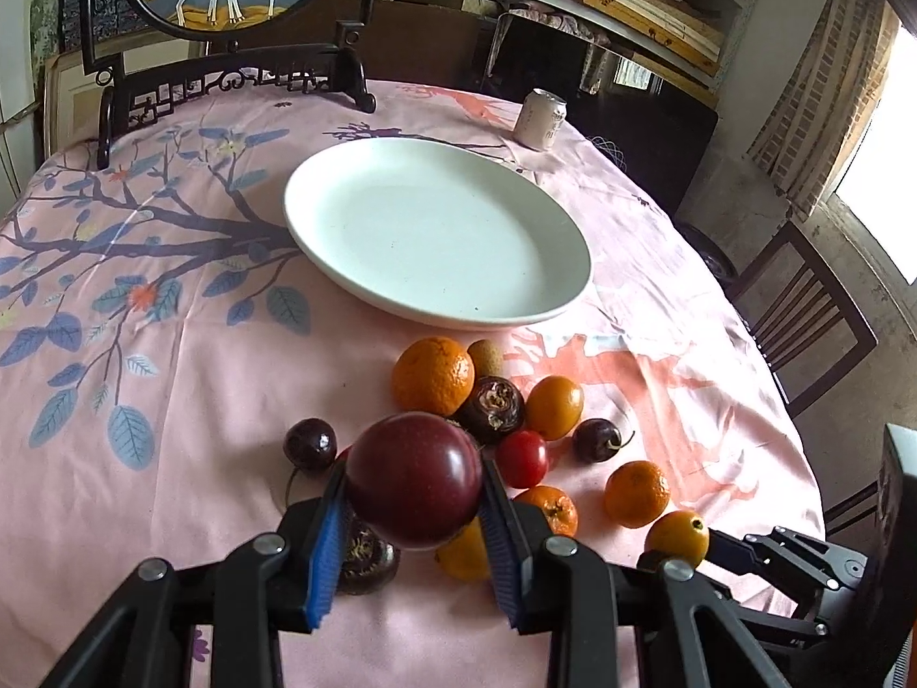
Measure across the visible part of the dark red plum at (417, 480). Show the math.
Real span ≈ 3.7 cm
Opposite edges: (366, 430), (464, 525)
Span in pixels = √((464 - 366)² + (525 - 430)²) = 136 px
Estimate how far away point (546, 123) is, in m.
0.480
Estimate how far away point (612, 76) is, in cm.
193.5
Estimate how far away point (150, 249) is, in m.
0.260
